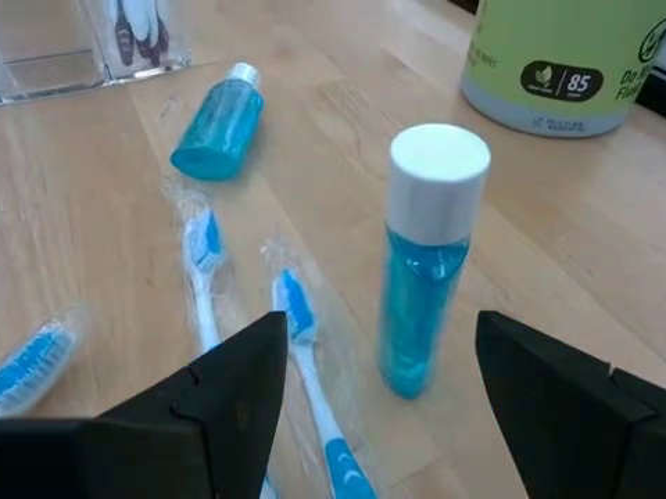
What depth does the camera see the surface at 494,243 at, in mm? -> 204 millimetres
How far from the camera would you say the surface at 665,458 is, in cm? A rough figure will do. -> 5 centimetres
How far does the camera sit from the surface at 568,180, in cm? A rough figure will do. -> 24 centimetres
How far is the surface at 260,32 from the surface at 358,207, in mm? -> 226 millimetres
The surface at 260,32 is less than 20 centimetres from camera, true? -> no
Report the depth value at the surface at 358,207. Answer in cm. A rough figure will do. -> 22 centimetres
